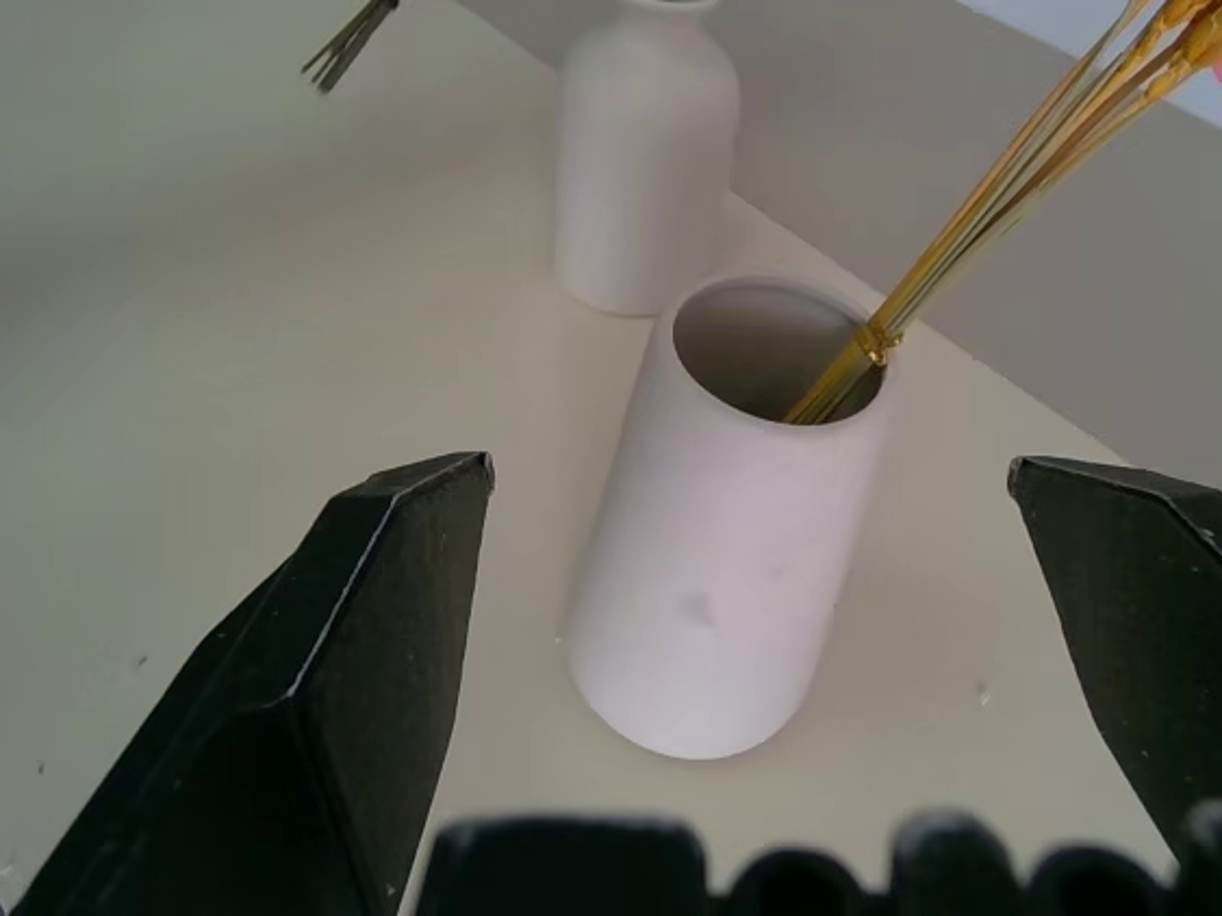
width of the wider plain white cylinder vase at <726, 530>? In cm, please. 6.3
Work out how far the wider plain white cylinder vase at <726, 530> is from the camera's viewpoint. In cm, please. 19.5
